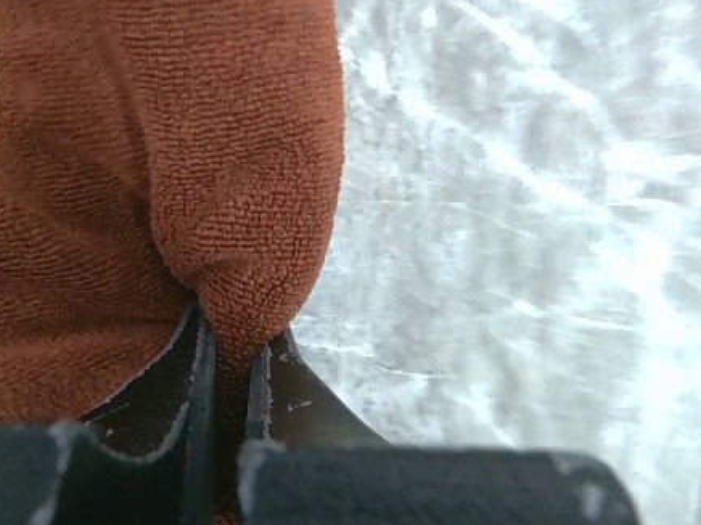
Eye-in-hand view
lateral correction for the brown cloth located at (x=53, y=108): left
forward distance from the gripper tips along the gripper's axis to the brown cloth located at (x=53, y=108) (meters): 0.017
